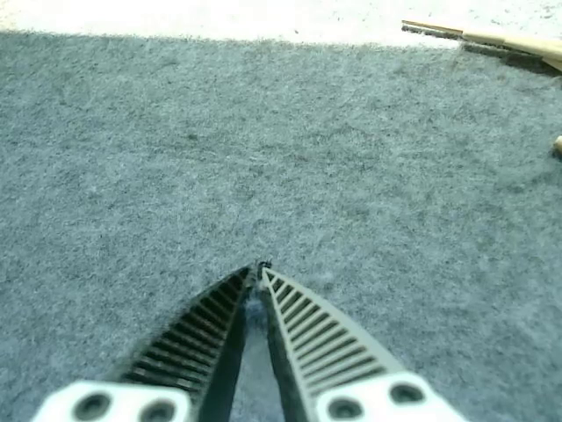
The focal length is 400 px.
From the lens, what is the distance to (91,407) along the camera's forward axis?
0.073 m

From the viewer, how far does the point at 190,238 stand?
197 mm

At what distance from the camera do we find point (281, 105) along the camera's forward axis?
22.3 centimetres

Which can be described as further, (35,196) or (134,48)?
(134,48)

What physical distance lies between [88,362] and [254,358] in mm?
77

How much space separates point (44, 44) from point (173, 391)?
1.015 ft

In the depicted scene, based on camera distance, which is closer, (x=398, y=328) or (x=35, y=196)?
(x=398, y=328)

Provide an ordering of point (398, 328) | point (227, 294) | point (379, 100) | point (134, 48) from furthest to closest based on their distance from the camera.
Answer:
point (134, 48), point (379, 100), point (398, 328), point (227, 294)

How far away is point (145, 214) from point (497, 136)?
0.179 meters

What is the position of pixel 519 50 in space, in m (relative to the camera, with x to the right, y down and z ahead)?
(0.121, -0.081, 0.201)

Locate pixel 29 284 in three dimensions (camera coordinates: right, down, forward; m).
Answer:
(-0.128, 0.037, 0.202)

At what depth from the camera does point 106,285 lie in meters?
0.194

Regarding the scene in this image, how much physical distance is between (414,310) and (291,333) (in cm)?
8.2

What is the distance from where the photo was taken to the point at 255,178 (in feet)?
0.672

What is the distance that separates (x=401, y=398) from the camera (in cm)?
7.6

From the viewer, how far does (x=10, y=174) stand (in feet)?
0.784

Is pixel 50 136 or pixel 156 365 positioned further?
pixel 50 136

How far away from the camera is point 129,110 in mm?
245

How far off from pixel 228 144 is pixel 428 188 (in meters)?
0.106

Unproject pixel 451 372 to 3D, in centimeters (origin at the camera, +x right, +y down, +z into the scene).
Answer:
(6.5, 6.1, 15.0)

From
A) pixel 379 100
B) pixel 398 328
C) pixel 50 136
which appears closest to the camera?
pixel 398 328

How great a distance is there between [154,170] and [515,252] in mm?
180

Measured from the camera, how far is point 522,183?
177mm
